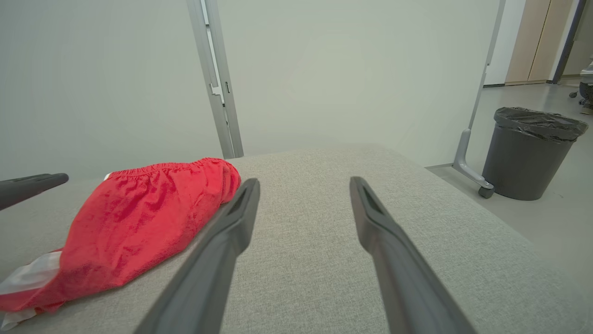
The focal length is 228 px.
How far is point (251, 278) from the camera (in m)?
0.242
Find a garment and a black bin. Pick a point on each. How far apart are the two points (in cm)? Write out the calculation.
Garment: at (138, 227), depth ≈ 26.9 cm
Black bin: at (532, 153), depth ≈ 79.4 cm
Difference in the image plane ≈ 105.5 cm
Depth difference = 79.4 - 26.9 = 52.5 cm
Total distance = √(difference in the image plane² + depth difference²) = √(105.5² + 52.5²) = 117.8 cm
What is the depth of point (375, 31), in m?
0.748
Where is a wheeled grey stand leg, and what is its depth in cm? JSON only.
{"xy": [470, 172], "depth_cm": 100.2}
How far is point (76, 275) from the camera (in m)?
0.210
